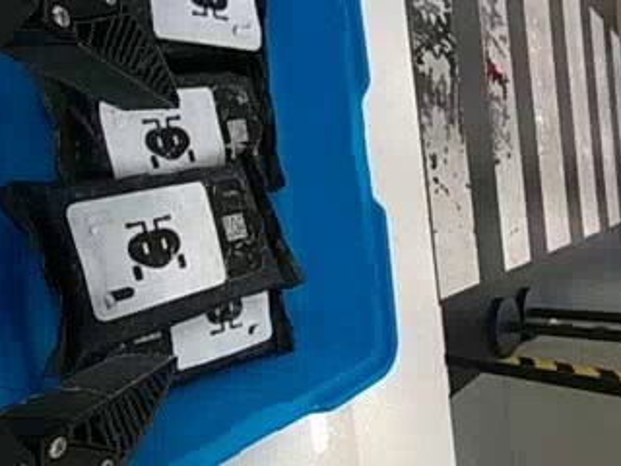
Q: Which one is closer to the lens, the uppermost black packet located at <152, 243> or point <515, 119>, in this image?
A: uppermost black packet located at <152, 243>
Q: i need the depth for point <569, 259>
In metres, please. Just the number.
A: 3.187
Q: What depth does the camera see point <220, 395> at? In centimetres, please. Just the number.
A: 24.7
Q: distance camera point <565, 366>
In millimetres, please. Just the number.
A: 2061
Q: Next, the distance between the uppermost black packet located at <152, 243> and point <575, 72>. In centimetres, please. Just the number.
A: 435.3
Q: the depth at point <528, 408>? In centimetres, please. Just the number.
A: 217.2
